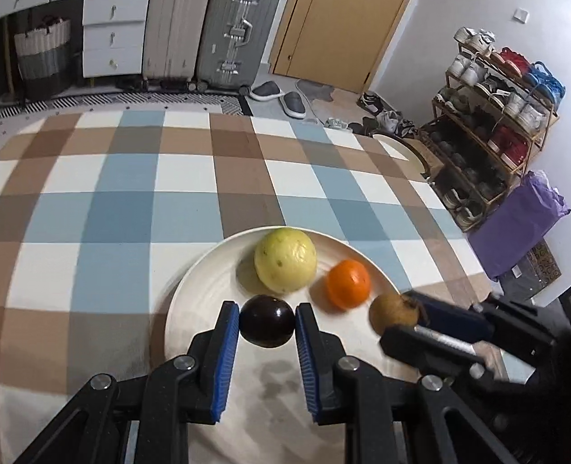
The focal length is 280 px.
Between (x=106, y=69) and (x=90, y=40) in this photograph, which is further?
(x=106, y=69)

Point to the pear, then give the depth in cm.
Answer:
(393, 310), 14.4 cm

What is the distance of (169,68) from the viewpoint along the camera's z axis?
4.239 feet

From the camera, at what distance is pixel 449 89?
4.474ft

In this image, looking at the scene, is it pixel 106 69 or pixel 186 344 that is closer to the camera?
pixel 186 344

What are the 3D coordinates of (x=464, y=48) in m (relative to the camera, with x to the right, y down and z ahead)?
(1.145, -1.145, 1.171)

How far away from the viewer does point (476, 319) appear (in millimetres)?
122

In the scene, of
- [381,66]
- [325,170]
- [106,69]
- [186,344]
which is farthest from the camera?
[381,66]

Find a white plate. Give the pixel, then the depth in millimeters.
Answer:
(203, 298), 200 millimeters

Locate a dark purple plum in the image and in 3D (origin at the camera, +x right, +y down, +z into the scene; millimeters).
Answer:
(267, 322), at (-8, 41, 121)

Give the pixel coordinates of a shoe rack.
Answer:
(500, 116)

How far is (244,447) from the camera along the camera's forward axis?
140mm

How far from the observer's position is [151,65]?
1.238 metres

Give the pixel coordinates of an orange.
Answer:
(349,283)

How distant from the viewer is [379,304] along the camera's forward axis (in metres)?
0.155

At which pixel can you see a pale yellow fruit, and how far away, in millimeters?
[285,260], 200 millimeters

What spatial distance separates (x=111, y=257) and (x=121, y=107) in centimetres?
134.0

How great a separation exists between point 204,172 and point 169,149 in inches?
2.51

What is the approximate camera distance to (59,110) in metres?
1.022

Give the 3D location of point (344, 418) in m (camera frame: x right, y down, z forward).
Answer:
(0.019, 0.058, 0.071)

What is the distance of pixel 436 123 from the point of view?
1562mm

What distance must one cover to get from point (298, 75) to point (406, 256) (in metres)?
2.274

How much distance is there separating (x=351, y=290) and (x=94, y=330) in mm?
207
